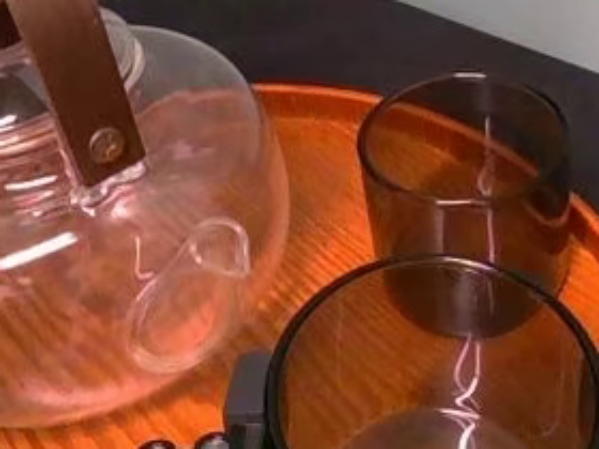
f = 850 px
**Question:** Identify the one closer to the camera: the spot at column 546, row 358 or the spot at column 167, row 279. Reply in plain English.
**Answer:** The spot at column 546, row 358 is in front.

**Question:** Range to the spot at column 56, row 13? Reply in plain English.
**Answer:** I'd say 200mm.

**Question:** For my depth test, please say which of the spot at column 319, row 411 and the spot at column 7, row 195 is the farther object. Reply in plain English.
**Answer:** the spot at column 7, row 195

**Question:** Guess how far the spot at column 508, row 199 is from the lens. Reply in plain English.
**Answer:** About 240mm from the camera.

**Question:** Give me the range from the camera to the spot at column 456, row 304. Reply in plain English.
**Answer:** Roughly 195mm.

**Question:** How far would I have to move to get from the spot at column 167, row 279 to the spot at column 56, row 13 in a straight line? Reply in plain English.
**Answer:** I get 81mm.

